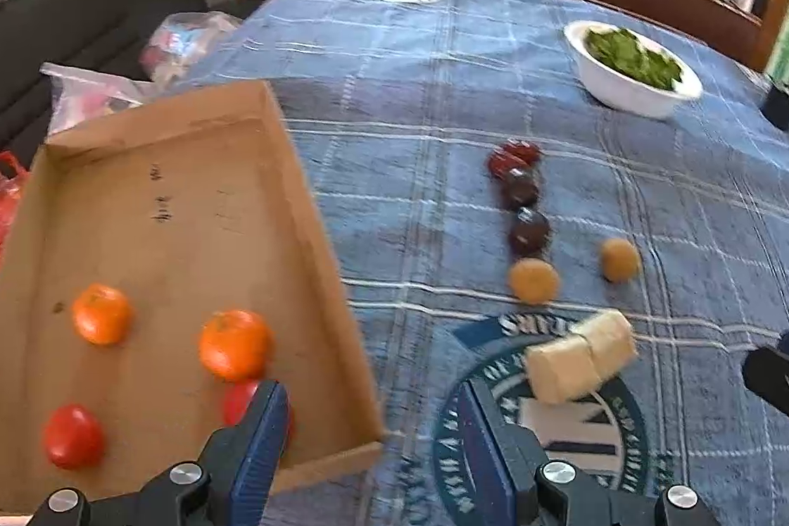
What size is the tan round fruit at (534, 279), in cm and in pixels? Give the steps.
Actual size ~ 2.5 cm
Edges: (534, 258), (534, 304)
Size in the image = 304 - 258 = 46 px
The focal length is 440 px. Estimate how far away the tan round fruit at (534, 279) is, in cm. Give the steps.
Depth = focal length * actual size / size in the image = 440 * 2.5 / 46 = 23.9 cm
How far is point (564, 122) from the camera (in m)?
0.336
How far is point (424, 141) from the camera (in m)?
0.324
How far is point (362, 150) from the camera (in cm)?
32.0
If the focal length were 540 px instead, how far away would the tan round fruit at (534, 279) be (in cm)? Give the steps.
Depth = focal length * actual size / size in the image = 540 * 2.5 / 46 = 29.3 cm
